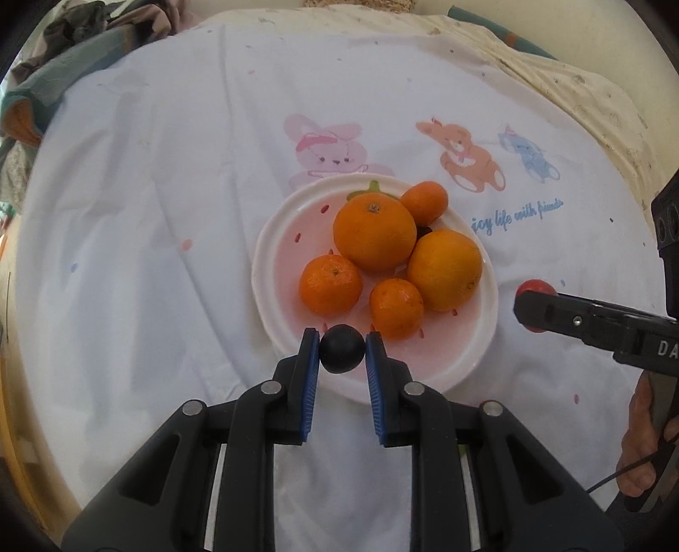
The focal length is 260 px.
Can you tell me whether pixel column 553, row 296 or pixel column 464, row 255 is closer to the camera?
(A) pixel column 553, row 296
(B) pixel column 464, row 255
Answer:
A
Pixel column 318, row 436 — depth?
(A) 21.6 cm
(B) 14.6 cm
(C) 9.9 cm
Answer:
B
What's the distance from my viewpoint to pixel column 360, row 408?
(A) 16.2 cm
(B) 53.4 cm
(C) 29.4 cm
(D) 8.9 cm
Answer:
A
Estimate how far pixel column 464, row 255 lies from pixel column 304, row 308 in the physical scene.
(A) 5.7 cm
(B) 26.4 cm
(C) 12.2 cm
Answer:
C
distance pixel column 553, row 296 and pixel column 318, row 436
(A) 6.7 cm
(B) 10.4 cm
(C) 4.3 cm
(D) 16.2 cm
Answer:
D
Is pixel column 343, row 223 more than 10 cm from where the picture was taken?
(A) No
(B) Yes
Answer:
B
